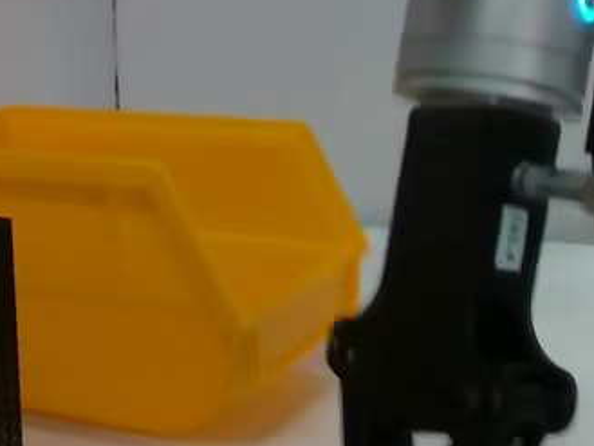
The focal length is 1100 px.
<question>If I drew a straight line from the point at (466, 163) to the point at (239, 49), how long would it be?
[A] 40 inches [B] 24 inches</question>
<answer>B</answer>
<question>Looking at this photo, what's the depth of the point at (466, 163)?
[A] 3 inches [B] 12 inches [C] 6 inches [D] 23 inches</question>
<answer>B</answer>
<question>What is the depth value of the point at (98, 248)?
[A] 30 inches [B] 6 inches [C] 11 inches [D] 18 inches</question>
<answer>D</answer>
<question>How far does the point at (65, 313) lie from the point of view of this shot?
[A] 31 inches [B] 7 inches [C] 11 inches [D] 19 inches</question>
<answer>D</answer>
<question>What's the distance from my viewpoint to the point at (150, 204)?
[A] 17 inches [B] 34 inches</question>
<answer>A</answer>
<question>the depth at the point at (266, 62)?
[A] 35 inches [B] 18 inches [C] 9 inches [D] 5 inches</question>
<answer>A</answer>
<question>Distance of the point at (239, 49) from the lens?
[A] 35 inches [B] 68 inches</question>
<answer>A</answer>
